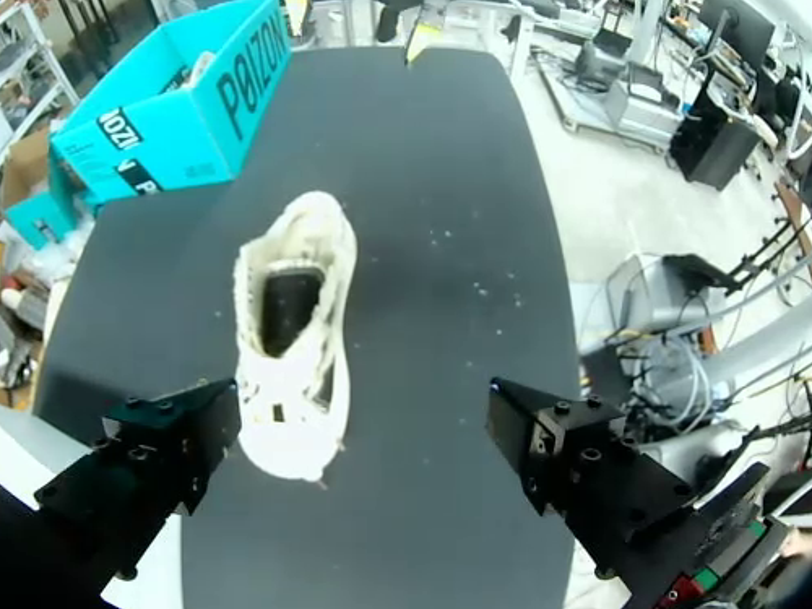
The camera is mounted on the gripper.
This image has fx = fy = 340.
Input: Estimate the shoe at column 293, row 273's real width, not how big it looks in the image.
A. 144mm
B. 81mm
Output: B
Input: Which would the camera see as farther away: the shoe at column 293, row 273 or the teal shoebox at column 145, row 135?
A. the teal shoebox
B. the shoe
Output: A
